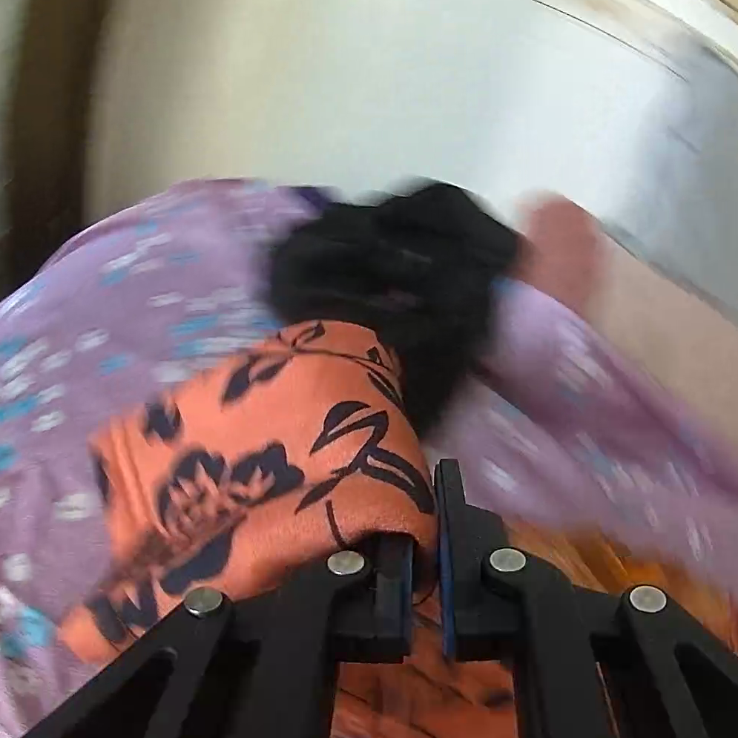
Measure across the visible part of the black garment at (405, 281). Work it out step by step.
Physical size ~ 20.5 cm
Endpoints: (323, 212), (482, 346)
Size in the image = sqrt((482 - 323)**2 + (346 - 212)**2) = 208 px
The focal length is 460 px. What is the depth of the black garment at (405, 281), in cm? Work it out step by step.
Depth = focal length * physical size / size in the image = 460 * 20.5 / 208 = 45.3 cm
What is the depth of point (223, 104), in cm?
74.7
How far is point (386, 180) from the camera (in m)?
0.790
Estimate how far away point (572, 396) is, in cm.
50.2
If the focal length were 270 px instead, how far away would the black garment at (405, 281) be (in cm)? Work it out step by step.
Depth = focal length * physical size / size in the image = 270 * 20.5 / 208 = 26.6 cm
